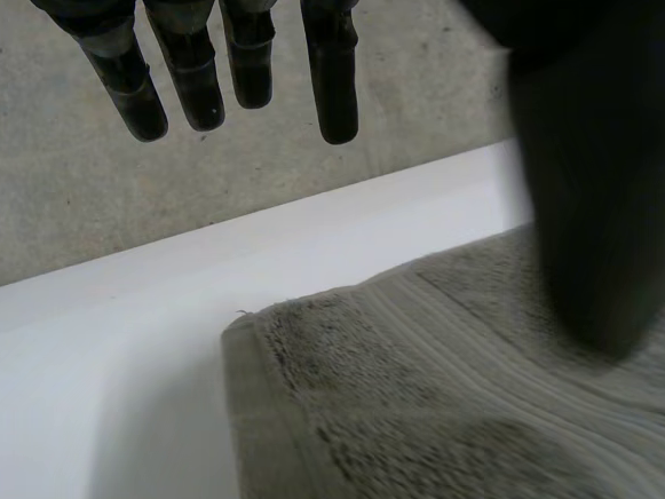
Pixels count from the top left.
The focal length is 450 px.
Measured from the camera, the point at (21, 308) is 41.2 centimetres away.
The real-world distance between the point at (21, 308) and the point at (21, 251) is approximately 9.3 centimetres.
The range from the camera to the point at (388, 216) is 43.7 centimetres.
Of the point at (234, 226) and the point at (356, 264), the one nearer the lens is the point at (356, 264).
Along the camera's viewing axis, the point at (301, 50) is 53.0 centimetres out.
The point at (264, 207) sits 56.2 centimetres from the camera.
